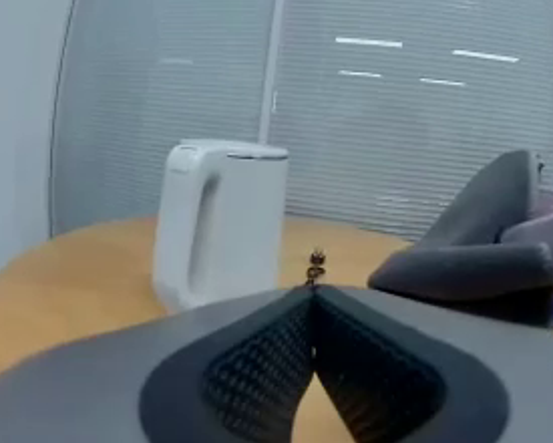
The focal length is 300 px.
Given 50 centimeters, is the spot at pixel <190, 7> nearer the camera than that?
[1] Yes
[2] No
2
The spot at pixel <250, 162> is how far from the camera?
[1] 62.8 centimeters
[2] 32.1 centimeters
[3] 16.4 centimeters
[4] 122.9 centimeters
2
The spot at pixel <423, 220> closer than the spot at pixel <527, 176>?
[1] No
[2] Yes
1
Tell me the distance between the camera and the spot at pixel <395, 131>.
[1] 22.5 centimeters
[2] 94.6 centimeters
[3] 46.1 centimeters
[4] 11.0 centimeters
2
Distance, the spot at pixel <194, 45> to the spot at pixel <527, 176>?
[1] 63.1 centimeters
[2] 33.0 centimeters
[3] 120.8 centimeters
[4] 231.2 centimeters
3
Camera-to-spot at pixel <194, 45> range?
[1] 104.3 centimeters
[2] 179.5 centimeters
1
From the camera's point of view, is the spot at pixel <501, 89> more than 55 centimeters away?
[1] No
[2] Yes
2
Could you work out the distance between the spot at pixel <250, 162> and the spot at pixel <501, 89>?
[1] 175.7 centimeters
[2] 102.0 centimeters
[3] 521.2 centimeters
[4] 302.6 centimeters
2
